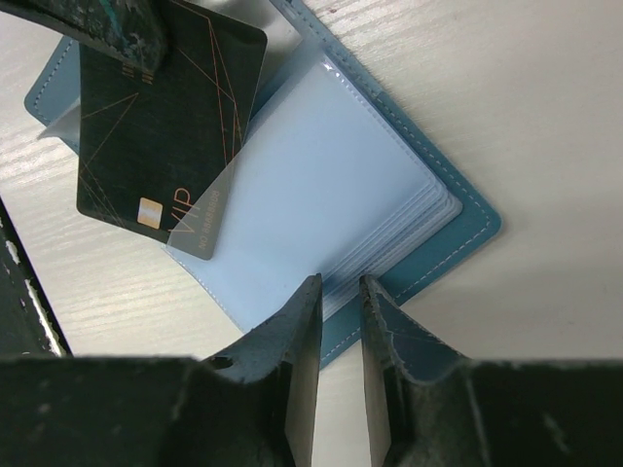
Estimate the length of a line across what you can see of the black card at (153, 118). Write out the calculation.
Actual size ≈ 5.2 cm
Endpoints: (81, 98), (242, 143)
Size in pixels = sqrt((242 - 81)^2 + (143 - 98)^2) = 167 px
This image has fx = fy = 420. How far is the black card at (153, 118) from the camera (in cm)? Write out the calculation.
Depth = focal length * actual size / size in pixels = 420 * 5.2 / 167 = 13.1 cm
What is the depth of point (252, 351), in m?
0.08
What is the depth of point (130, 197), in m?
0.15
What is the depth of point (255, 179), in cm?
14.6
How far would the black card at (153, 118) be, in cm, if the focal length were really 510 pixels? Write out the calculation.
Depth = focal length * actual size / size in pixels = 510 * 5.2 / 167 = 15.9 cm
